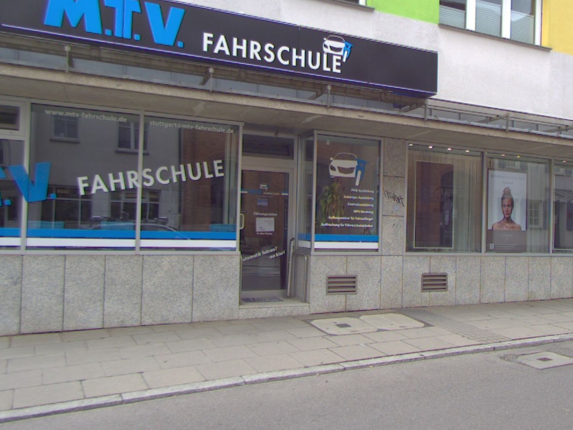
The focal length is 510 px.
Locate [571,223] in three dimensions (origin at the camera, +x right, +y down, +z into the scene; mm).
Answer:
(14851, 426, 25245)

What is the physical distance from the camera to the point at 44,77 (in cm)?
580

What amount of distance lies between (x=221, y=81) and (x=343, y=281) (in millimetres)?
3352

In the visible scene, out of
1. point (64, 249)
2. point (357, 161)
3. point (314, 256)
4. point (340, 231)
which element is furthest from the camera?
point (340, 231)

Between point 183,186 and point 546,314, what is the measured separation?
910cm

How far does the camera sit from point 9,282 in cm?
644

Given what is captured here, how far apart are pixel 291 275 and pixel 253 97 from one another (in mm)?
3041

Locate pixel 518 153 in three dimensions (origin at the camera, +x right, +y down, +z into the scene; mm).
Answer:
(4437, -1143, 9359)

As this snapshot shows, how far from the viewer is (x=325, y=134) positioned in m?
8.29

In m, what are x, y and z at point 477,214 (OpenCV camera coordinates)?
(3.32, 0.00, 8.59)

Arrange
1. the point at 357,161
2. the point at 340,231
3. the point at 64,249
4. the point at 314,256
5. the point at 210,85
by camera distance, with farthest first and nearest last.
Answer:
the point at 340,231
the point at 357,161
the point at 314,256
the point at 210,85
the point at 64,249

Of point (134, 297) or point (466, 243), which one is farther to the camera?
point (466, 243)

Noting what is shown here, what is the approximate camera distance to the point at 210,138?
34.3ft

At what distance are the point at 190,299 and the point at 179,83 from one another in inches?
109

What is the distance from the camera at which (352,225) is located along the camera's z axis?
8.98 metres

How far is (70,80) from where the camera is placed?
5.86 meters

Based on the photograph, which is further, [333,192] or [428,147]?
[428,147]

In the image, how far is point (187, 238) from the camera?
23.4 feet

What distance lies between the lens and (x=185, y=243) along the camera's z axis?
7115 mm

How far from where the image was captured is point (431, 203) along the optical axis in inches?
904

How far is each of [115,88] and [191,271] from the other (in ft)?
8.00

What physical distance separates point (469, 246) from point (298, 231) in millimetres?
3515

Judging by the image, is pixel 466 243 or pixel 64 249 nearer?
pixel 64 249
